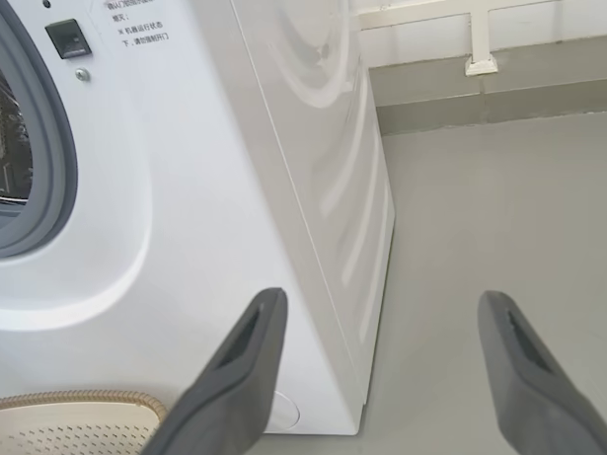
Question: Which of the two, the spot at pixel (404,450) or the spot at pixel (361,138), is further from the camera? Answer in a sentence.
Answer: The spot at pixel (361,138) sits farther back.

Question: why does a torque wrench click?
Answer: It clicks to tell you the set torque has been reached, so you can stop before overtightening.

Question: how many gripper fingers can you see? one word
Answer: Two

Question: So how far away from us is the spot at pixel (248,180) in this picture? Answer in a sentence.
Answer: It's 0.330 m away.

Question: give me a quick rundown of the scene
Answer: A white front-loading machine with a round door stands on a plain grey floor, with part of a woven-edged, pale basket in front of it. To the right the floor is clear, running back to a raised grey ledge with a white railing above it. The gripper's grey fingers show at the bottom.

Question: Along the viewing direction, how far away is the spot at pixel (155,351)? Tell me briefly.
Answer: Looks like 0.487 m.

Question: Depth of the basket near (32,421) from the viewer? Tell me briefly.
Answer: Looks like 0.564 m.

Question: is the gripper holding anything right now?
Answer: No, it's empty.

